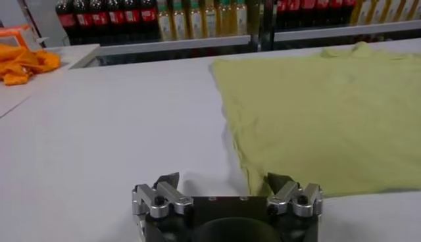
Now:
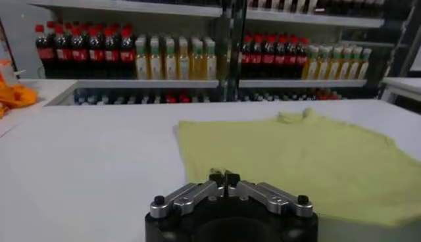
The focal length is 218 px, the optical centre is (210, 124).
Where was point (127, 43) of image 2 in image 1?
[147, 0]
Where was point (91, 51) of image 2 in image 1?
[110, 13]
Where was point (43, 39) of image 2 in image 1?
[63, 5]
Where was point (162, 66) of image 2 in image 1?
[186, 24]
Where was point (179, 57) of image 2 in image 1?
[204, 11]
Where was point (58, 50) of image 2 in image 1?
[78, 16]
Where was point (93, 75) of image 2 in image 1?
[116, 40]
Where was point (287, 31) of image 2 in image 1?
out of view
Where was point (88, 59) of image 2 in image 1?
[109, 22]
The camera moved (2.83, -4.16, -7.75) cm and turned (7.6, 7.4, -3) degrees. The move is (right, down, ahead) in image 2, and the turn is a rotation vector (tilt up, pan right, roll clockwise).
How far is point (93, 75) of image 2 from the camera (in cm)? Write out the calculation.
In image 1: (116, 40)
Lens distortion: small
Corrected for the turn = (116, 40) rotated by (-7.6, -7.4, 3) degrees = (90, 62)
Parallax in y = 62 − 75 = -13 px
Pixels from centre = 62 − 124 = -62 px
Depth = (focal length × move down − pixels from centre × move ahead) ÷ parallax = (218 × (-4.16) − (-62) × (-7.75)) ÷ (-13) = (-906.88 − 480.5) ÷ (-13) = -1387.38 ÷ (-13) = 106.7 cm
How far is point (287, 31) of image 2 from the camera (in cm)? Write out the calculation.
In image 1: out of view, so can't triangulate
Depth by eye ≈ 147.6 cm
